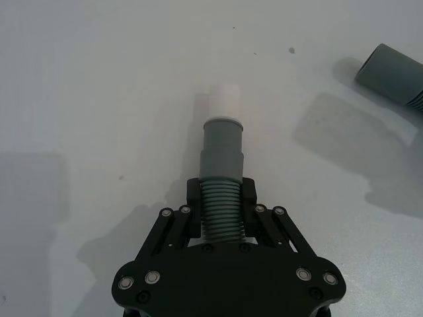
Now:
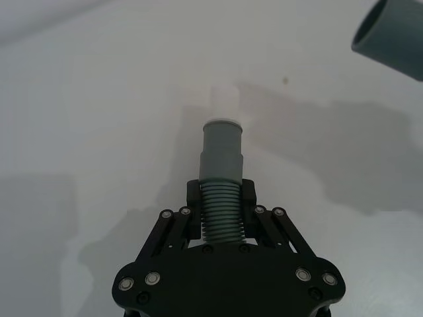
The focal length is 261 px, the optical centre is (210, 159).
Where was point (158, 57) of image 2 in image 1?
[157, 33]
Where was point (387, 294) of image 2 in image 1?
[387, 285]
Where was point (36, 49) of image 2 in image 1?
[25, 18]
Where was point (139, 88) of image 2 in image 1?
[136, 65]
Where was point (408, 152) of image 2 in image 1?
[412, 143]
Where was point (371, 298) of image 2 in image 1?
[371, 288]
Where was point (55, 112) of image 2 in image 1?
[46, 87]
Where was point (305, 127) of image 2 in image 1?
[309, 114]
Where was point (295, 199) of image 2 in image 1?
[297, 187]
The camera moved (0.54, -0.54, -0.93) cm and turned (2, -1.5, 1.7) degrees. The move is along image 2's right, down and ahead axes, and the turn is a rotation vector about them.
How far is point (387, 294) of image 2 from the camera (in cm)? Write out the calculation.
Match in image 1: (387, 285)
Lens distortion: small
Without the rotation = (387, 285) rotated by (-2, 1.5, -1.7) degrees = (404, 293)
Disparity in x = 404 − 387 = 17 px
Pixels from centre = 404 − 210 = 194 px
Depth = (focal length × move right − pixels from centre × move ahead) / disparity = (261 × 0.54 − 194 × (-0.93)) / 17 = (140.94 − (-180.42)) / 17 = 321.36 / 17 = 18.9 cm
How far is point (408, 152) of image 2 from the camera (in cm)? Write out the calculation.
Match in image 1: (412, 143)
Lens distortion: small
Without the rotation = (412, 143) rotated by (-2, 1.5, -1.7) degrees = (422, 146)
Disparity in x = 422 − 408 = 14 px
Pixels from centre = 422 − 210 = 212 px
Depth = (focal length × move right − pixels from centre × move ahead) / disparity = (261 × 0.54 − 212 × (-0.93)) / 14 = (140.94 − (-197.16)) / 14 = 338.1 / 14 = 24.2 cm
